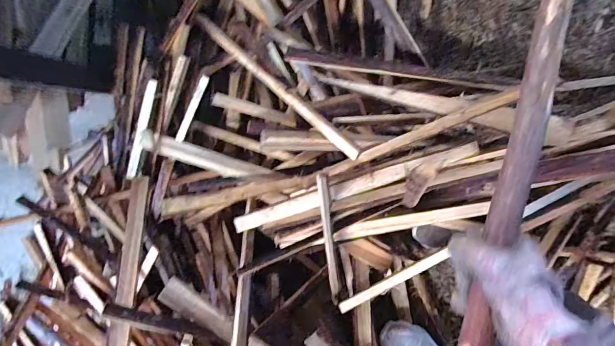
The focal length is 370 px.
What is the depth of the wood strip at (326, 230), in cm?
73.6
